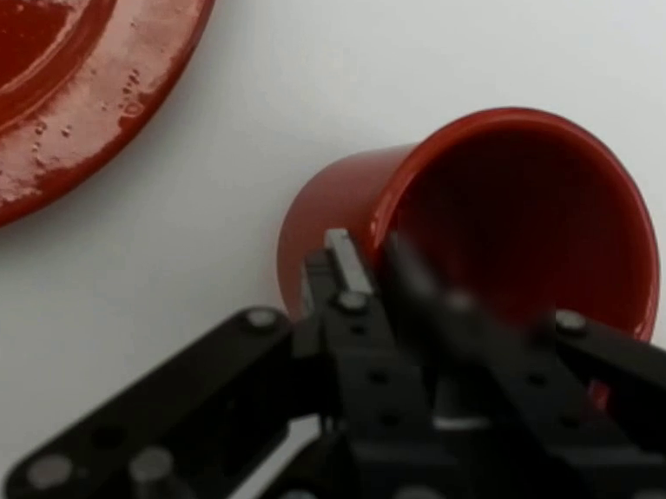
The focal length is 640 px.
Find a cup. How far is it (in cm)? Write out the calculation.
Location: (510, 195)
Endpoints: (292, 205), (652, 228)
Span in pixels = √((652 − 292)² + (228 − 205)²) = 361 px
Actual span ≈ 11.5 cm
Depth = focal length × actual span / span in pixels = 640 × 11.5 / 361 = 20.4 cm
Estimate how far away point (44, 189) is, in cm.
24.0
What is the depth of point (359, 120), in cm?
26.0
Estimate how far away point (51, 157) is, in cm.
24.1
